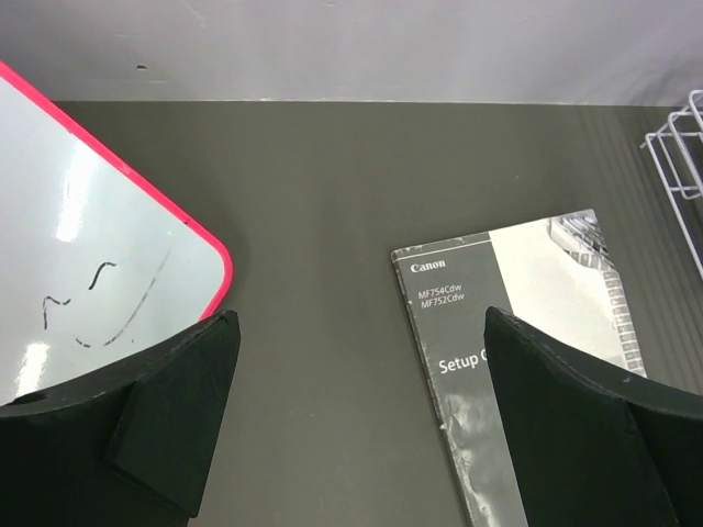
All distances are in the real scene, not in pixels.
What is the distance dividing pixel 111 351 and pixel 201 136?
184 mm

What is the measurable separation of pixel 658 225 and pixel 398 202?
0.877 ft

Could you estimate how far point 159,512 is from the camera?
9.3 cm

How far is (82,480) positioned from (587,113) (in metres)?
0.51

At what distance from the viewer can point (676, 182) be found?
1.431 feet

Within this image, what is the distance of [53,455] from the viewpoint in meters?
0.06

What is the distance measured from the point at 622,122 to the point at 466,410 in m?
0.35

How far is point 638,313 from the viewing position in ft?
1.26

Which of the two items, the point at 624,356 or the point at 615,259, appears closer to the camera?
the point at 624,356

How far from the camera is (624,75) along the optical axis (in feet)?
1.35

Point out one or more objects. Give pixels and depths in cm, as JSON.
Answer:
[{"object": "manual", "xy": [467, 329], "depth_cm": 33.8}]

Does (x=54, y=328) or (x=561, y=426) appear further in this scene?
(x=54, y=328)

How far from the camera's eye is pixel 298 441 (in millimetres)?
295

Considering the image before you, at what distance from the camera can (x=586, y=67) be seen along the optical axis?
0.39 meters

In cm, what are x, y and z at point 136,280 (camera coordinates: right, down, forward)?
(-12.8, 0.9, 24.7)

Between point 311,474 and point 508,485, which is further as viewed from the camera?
point 508,485

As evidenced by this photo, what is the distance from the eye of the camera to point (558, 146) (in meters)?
0.42

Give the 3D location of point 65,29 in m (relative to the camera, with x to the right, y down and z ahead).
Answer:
(-0.185, -0.149, 0.270)
